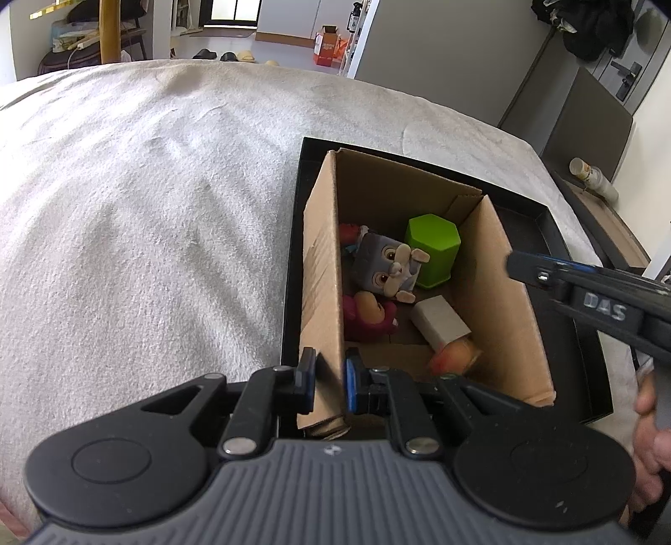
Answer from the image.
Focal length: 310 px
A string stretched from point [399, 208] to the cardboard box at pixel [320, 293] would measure 142 millimetres.
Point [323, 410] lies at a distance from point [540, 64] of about 1902 millimetres.
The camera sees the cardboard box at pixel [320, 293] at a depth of 171 millimetres.
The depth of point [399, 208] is 273 millimetres.
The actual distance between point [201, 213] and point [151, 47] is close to 1611 millimetres.
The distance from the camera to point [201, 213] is 290 millimetres.
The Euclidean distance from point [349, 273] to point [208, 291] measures 120 millimetres.
